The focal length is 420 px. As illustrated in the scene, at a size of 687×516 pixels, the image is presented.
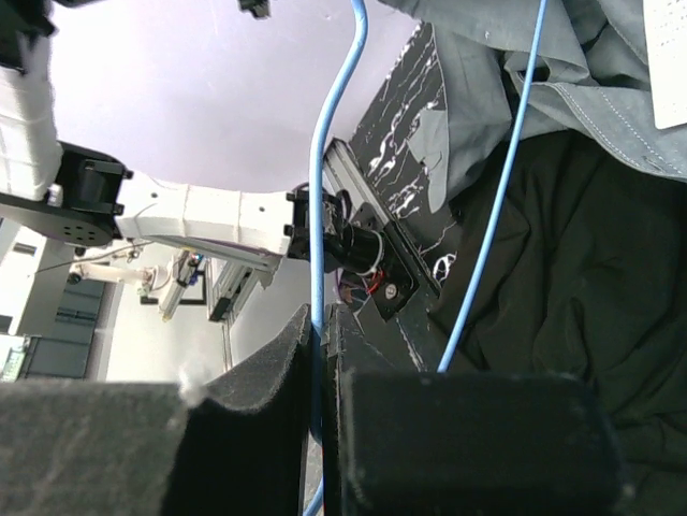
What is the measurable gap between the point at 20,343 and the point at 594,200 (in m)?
2.729

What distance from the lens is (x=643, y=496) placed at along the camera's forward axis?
2.9 centimetres

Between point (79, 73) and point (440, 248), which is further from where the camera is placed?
point (79, 73)

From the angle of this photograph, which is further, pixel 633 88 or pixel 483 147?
pixel 483 147

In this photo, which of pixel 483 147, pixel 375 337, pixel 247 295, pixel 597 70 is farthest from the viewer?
pixel 247 295

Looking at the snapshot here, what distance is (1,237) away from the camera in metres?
2.628

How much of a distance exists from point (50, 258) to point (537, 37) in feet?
3.156

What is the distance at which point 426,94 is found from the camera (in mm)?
603

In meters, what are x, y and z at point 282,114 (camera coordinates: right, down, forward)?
(-0.109, -0.261, 0.747)

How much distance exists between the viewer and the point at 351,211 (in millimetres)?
694

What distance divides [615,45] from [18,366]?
105.57 inches

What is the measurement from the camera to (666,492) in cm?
24.3

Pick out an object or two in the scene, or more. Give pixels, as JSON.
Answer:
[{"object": "hanger", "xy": [317, 215]}]

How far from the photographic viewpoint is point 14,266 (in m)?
2.688

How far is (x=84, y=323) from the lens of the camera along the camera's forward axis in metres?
2.543

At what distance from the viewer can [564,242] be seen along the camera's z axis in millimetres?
340

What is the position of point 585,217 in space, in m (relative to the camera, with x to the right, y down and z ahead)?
(0.192, -0.035, 0.334)

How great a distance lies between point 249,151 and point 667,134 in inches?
25.74
